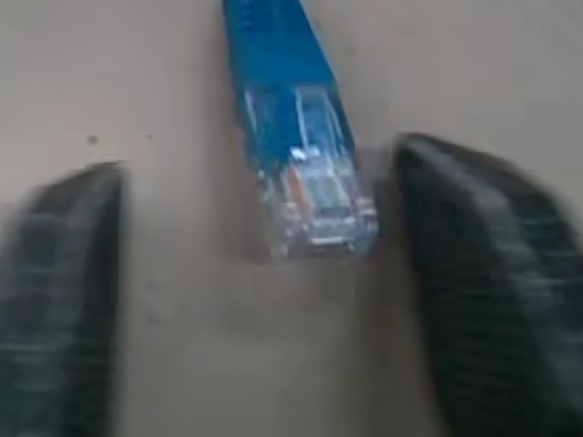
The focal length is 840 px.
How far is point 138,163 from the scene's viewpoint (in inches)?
4.23

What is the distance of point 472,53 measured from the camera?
0.383 ft

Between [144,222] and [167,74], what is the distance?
2.3cm

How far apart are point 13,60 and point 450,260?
0.214ft

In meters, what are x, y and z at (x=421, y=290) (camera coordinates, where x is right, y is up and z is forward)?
(0.014, -0.008, 0.097)

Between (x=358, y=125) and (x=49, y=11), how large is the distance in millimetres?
48

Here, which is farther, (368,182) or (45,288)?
(368,182)

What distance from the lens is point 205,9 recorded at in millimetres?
119

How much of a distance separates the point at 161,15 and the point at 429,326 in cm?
5.7

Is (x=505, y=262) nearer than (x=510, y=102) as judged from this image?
Yes

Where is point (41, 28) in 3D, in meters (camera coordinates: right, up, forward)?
(-0.036, 0.028, 0.116)

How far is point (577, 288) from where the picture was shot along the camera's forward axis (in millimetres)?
76

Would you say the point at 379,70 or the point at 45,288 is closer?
the point at 45,288

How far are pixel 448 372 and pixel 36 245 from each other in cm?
4.7

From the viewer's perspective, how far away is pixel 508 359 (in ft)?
0.254

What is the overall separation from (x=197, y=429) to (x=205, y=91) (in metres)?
0.045

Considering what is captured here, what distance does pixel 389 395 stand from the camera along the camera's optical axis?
0.314ft

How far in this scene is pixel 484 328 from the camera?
84 mm

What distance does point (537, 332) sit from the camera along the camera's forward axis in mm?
72

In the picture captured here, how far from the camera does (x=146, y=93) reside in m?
0.112

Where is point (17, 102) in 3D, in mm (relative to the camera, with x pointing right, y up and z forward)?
(-37, 16, 110)
